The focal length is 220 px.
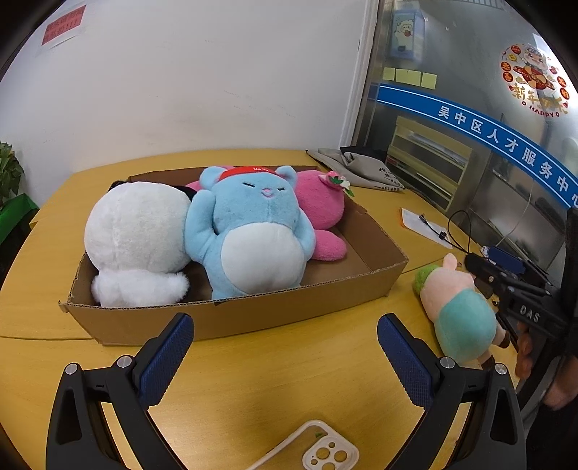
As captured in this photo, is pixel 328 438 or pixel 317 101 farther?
pixel 317 101

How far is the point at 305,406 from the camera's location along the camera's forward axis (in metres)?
0.192

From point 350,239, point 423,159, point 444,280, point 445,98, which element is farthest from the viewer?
point 423,159

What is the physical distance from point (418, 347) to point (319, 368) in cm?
18.4

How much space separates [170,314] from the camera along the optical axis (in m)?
0.185

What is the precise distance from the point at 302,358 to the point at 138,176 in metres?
0.454

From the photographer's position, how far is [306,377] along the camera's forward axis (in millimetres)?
220

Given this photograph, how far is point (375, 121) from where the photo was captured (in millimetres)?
933

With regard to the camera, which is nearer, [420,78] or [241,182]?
[241,182]

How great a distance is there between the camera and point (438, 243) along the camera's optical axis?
0.513 meters

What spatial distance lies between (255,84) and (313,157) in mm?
394

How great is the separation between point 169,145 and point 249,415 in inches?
35.33

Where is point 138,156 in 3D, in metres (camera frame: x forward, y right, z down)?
(0.683, -0.592, -0.366)

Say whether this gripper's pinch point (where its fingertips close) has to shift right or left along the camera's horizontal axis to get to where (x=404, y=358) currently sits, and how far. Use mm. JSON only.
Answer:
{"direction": "right", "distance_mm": 49}

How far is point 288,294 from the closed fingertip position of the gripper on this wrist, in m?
0.092

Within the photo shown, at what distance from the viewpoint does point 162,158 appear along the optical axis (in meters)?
0.691

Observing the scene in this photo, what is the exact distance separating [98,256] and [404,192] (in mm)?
925

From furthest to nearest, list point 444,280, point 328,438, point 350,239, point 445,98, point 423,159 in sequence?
point 423,159
point 445,98
point 350,239
point 444,280
point 328,438

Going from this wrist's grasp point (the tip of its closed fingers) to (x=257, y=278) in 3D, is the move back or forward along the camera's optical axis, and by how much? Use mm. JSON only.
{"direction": "forward", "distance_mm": 96}

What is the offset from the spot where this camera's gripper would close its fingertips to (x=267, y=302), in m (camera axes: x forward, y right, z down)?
(0.088, -0.020, 0.019)

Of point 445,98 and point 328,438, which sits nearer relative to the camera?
point 328,438

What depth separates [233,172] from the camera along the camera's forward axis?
26.0cm

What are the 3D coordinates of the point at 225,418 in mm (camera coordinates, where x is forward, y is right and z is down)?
(168, -62, 169)

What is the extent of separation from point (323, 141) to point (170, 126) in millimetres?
699

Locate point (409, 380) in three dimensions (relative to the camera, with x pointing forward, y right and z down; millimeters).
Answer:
(69, 49, 54)

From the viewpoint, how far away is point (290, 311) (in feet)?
0.813

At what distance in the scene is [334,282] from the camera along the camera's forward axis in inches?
9.35
